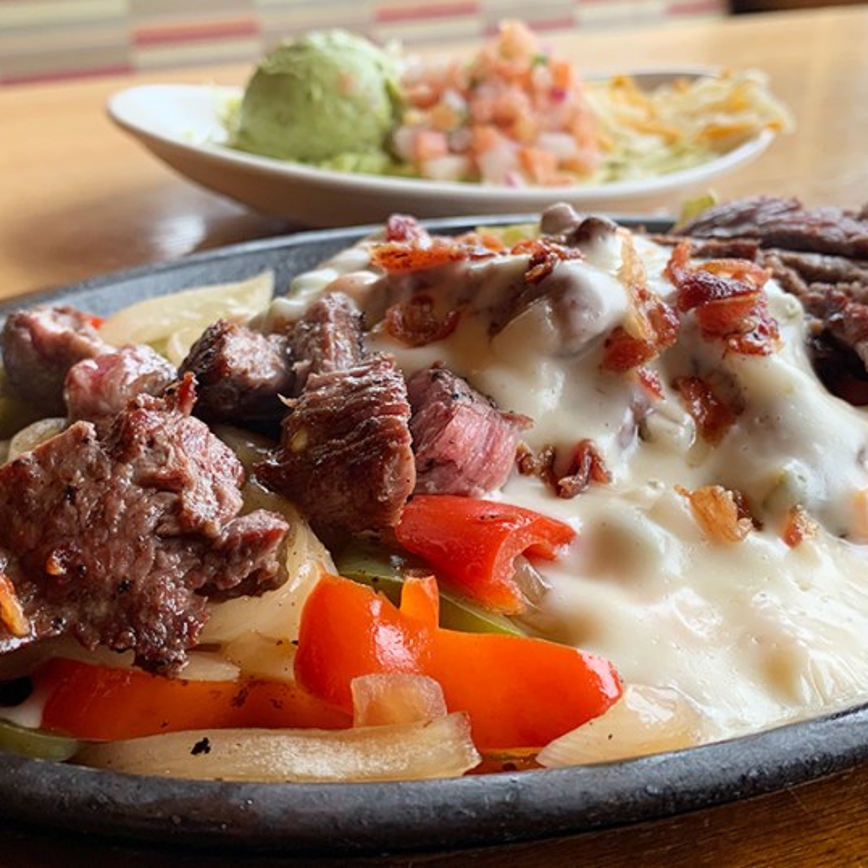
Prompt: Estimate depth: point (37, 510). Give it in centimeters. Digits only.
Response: 26.8

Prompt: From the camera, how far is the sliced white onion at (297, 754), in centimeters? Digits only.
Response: 25.8

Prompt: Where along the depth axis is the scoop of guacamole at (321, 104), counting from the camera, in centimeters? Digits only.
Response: 52.3

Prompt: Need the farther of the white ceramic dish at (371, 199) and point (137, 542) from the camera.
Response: white ceramic dish at (371, 199)

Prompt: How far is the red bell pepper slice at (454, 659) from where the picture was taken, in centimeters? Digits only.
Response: 27.1

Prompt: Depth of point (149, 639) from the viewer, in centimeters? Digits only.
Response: 26.5

